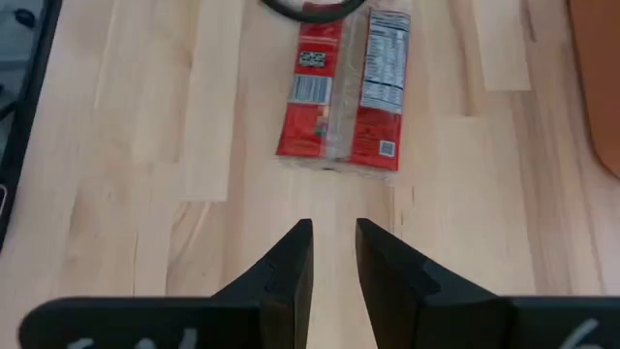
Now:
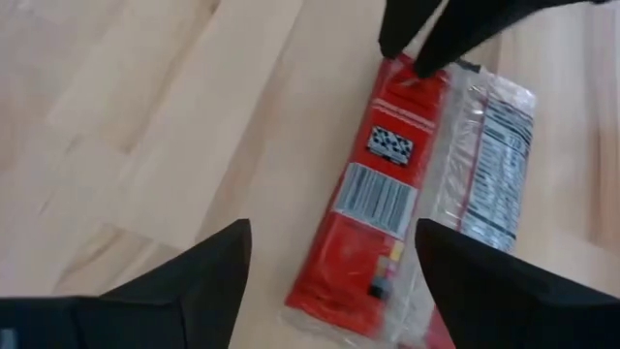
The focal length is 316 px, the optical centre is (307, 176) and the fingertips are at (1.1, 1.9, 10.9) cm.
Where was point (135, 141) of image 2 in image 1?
[178, 154]
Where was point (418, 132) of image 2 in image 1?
[327, 47]
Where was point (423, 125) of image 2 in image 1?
[330, 42]
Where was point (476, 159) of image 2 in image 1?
[367, 53]
